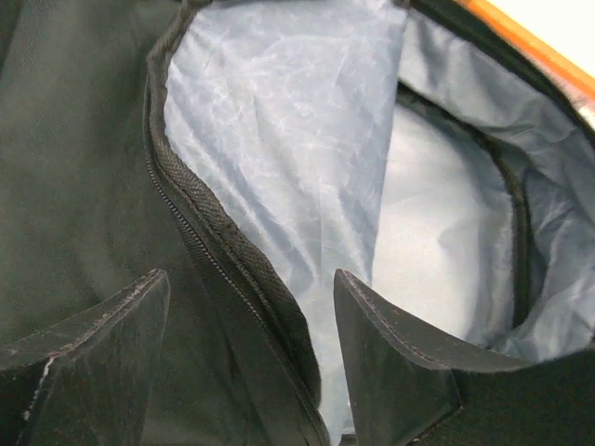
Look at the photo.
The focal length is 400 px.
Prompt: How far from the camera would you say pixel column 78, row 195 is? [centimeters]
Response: 20.1 centimeters.

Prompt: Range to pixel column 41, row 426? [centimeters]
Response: 6.2 centimeters.

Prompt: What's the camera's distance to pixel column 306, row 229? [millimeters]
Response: 218 millimeters.

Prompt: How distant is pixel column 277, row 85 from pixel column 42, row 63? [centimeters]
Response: 12.6 centimeters.

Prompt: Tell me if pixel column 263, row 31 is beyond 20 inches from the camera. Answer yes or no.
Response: No.

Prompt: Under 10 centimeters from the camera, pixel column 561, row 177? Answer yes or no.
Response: No.

